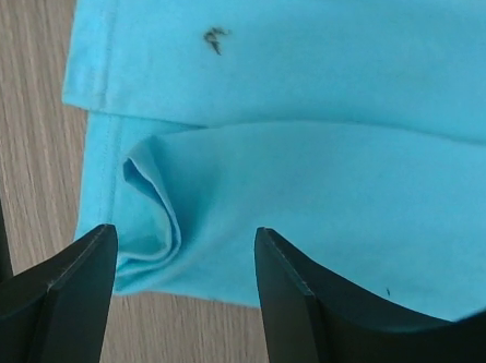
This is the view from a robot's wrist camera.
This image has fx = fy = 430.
is the cloth at <299, 34> more right than the gripper fingers
Answer yes or no.
Yes
Estimate how much forward motion is left before the fingertips draw even with the cloth at <299, 34>. I need it in cm. Roughly is fine.
10 cm
